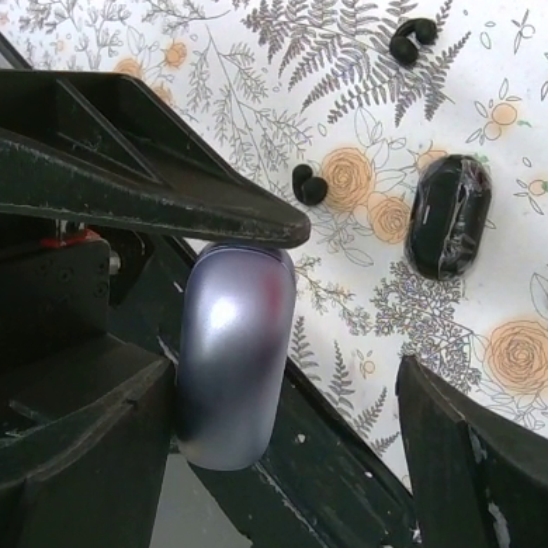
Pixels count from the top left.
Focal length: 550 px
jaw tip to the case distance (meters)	0.024
